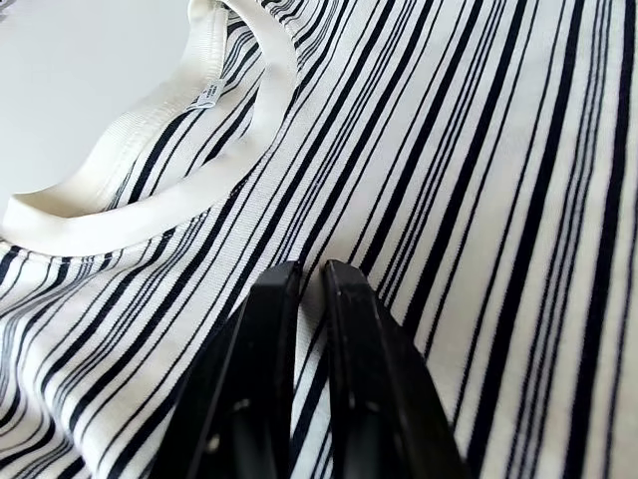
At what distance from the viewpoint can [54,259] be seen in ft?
0.396

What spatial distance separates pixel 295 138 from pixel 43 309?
0.117 m

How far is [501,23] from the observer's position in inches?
4.92

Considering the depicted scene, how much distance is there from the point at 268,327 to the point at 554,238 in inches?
3.43

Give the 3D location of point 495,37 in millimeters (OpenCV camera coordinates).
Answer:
(72, -90, 124)

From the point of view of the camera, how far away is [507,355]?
76 millimetres

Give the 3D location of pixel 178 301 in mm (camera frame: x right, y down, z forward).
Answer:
(-51, 16, 107)

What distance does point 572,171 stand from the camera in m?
0.094

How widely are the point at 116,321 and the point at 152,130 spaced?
83 millimetres

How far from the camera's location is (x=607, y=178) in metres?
0.094

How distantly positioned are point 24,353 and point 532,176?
0.185 metres

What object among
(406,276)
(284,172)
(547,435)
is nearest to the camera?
(547,435)

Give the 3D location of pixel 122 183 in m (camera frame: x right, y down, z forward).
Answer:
(-0.085, -0.031, 0.128)

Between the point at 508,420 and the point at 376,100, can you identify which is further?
the point at 376,100

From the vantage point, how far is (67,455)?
0.321ft

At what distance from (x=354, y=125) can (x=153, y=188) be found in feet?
0.283

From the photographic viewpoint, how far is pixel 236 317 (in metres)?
0.068

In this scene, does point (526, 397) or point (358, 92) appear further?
point (358, 92)

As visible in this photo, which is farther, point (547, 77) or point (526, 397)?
point (547, 77)

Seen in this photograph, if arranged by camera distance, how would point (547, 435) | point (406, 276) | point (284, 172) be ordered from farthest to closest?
point (284, 172), point (406, 276), point (547, 435)

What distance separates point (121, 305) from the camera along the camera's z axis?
0.110m

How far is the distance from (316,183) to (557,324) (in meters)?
0.086

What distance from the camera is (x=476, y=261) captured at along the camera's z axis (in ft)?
0.288
